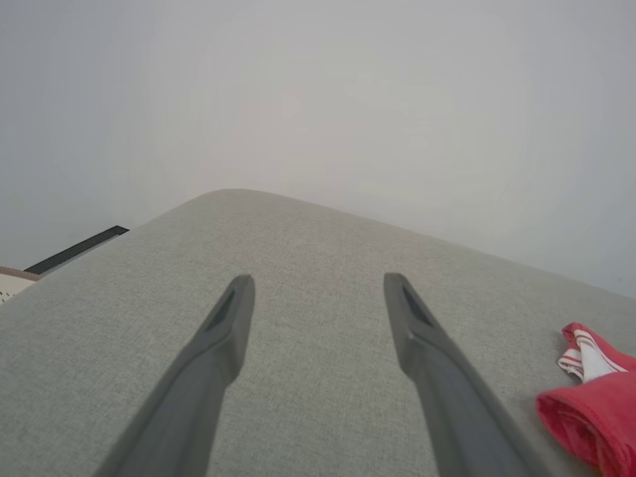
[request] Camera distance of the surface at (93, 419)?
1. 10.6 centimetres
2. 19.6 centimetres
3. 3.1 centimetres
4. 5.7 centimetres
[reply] 2. 19.6 centimetres
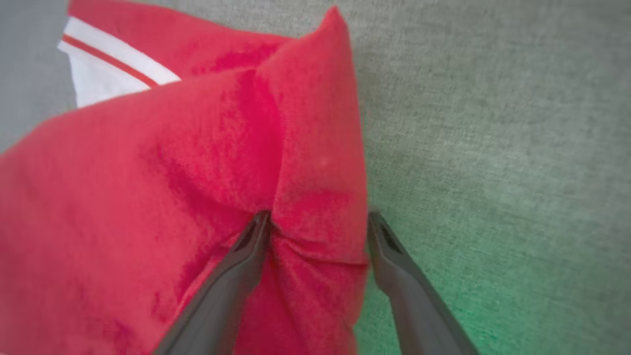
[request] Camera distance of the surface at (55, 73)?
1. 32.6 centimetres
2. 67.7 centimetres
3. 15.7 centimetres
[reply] 3. 15.7 centimetres
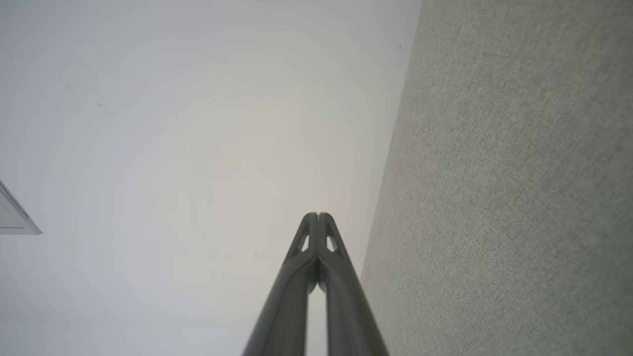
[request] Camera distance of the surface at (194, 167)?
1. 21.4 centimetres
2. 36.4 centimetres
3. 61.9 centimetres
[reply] 3. 61.9 centimetres
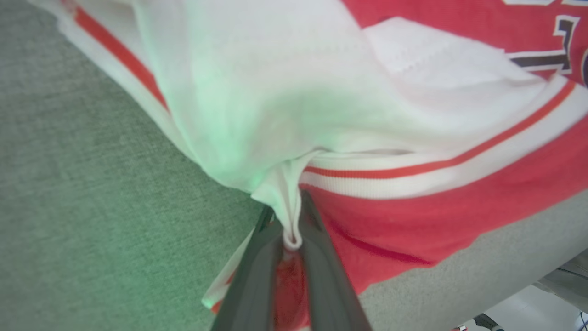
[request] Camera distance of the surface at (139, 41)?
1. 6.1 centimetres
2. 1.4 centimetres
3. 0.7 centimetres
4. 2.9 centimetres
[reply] 1. 6.1 centimetres
